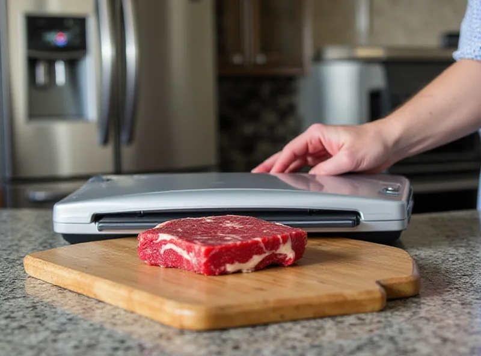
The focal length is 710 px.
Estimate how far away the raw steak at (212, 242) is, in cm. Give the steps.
Endpoints: (137, 250), (306, 239)
True size ≈ 17.6 cm
Apparent size = sqrt((306 - 137)^2 + (250 - 239)^2) = 169 px
Distance from the camera = focal length * true size / apparent size = 710 * 17.6 / 169 = 73.9 cm
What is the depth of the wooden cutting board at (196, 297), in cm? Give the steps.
Endpoints: (27, 272), (420, 275)
True size ≈ 37.5 cm
Apparent size = sqrt((420 - 27)^2 + (275 - 272)^2) = 393 px
Distance from the camera = focal length * true size / apparent size = 710 * 37.5 / 393 = 67.7 cm
